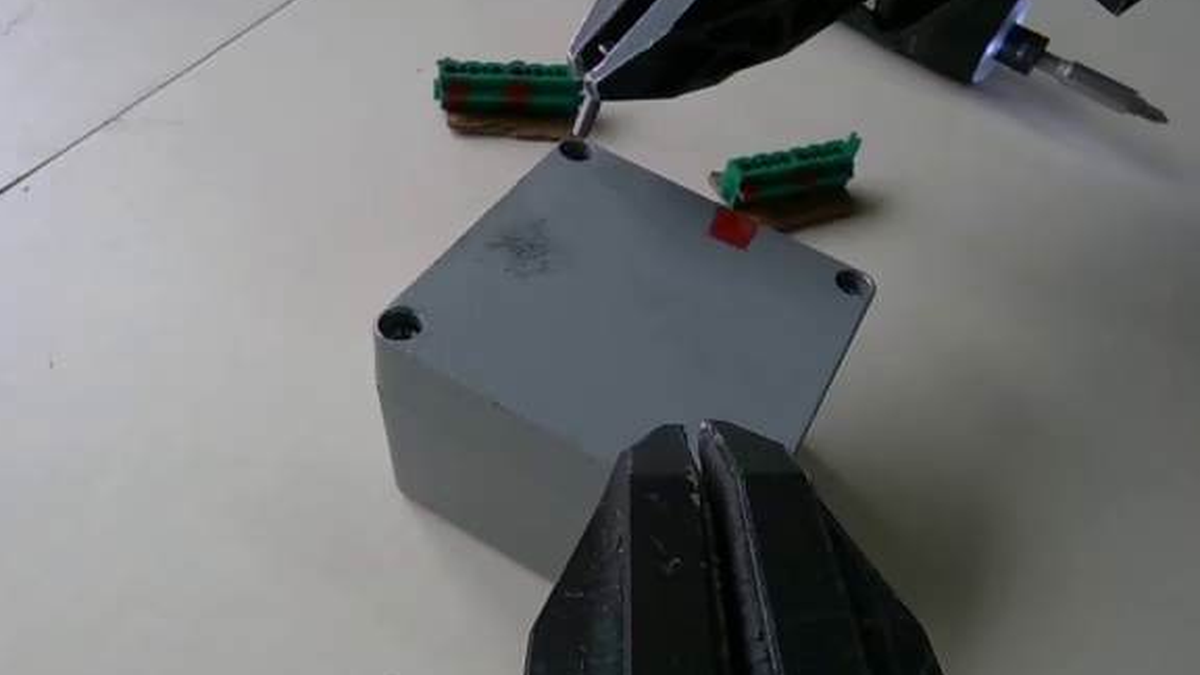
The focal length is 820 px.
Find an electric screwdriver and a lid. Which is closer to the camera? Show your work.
Electric screwdriver: at (1063, 63), depth ≈ 31.9 cm
Lid: at (617, 280), depth ≈ 16.2 cm
Depths: 16.2 < 31.9
Closer: lid
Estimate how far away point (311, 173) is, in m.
0.245
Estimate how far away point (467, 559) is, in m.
0.182
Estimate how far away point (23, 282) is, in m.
0.207
